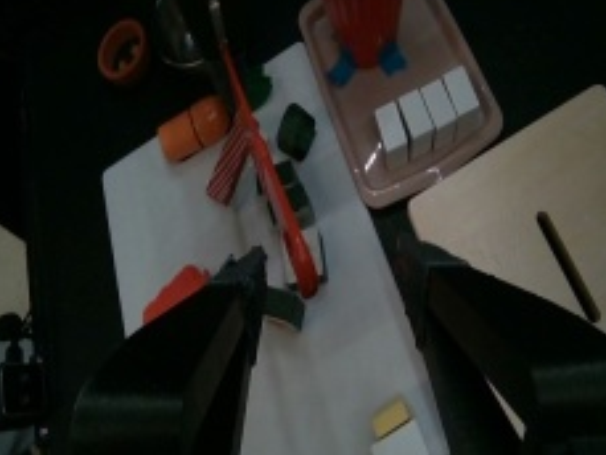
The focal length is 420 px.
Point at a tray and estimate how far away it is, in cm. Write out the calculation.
Location: (430, 41)
Endpoints: (329, 113), (467, 46)
Size in pixels = sqrt((467 - 329)**2 + (113 - 46)**2) = 153 px
Actual size ~ 14.6 cm
Depth = focal length * actual size / size in pixels = 420 * 14.6 / 153 = 40.1 cm
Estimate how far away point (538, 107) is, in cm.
38.8
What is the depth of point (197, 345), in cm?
8.6
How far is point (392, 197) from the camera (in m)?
0.393
